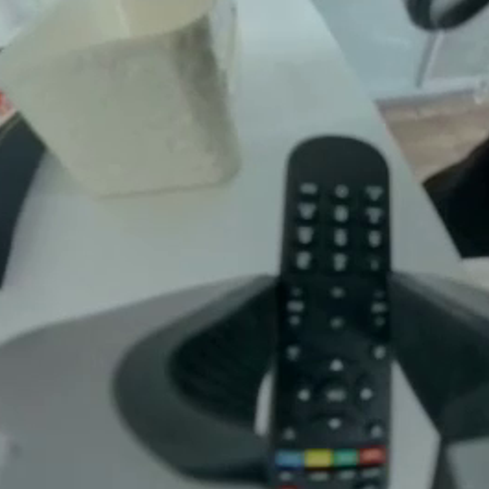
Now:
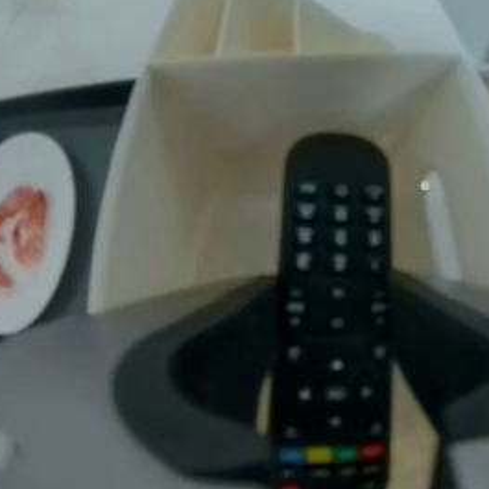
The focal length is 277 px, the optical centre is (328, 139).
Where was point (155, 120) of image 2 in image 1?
out of view
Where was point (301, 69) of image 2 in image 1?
out of view
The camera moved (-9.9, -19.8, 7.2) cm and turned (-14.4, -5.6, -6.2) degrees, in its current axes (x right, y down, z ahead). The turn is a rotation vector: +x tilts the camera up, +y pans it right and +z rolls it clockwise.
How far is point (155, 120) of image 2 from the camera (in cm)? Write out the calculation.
Match in image 1: out of view, so can't triangulate
Depth ≈ 9.3 cm
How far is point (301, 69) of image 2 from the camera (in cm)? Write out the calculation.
Match in image 1: out of view, so can't triangulate
Depth ≈ 9.8 cm
